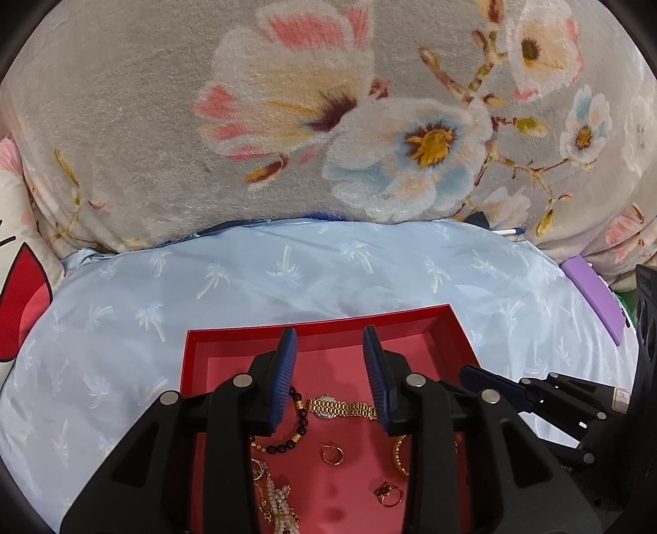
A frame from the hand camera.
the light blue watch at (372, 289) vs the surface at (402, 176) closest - not in this picture
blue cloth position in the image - (123, 328)
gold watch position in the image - (340, 408)
